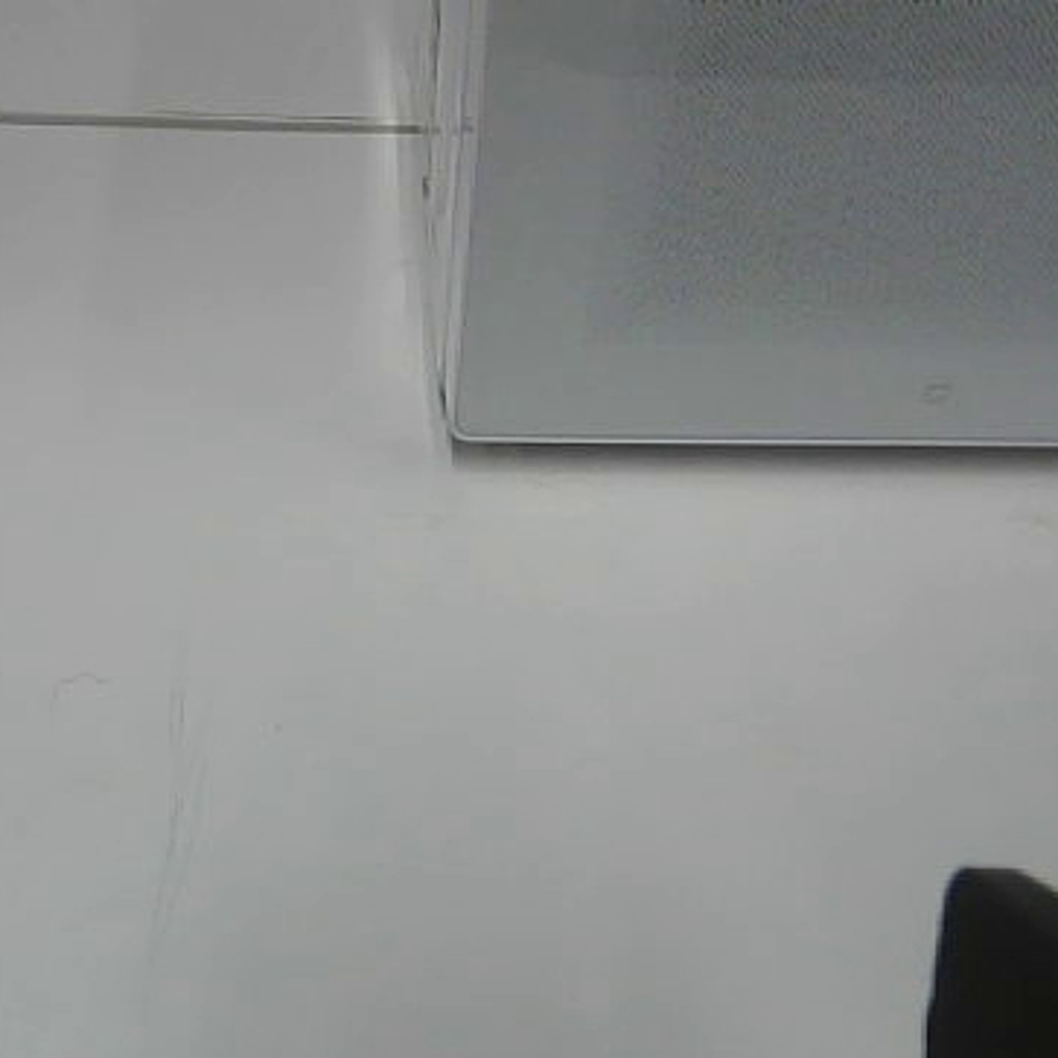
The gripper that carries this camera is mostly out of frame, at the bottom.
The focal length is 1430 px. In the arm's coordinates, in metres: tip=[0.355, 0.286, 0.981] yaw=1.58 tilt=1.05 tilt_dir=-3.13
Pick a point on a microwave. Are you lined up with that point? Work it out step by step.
Microwave: at (893, 234)
Spot straight below the gripper: below the picture
Gap right in the picture: about 0.155 m
Gap up in the picture: about 0.334 m
Picture right, in the arm's axes = (cos(yaw), sin(yaw)) = (cos(1.58), sin(1.58)) = (-0.009, 1.000)
Picture up, in the arm's axes = (-sin(yaw), cos(yaw)) = (-1.000, -0.009)
Move = gap right * picture right + gap up * picture up = 0.155 * (-0.009, 1.000) + 0.334 * (-1.000, -0.009) = (-0.335, 0.152) m
Target = tip + move = (0.355, 0.286) + (-0.335, 0.152) = (0.020, 0.438) m
Length of the move = sqrt((-0.335)^2 + 0.152^2) = 0.368 m
Lined up (within 0.02 m)? 0.368 >= 0.02, so no
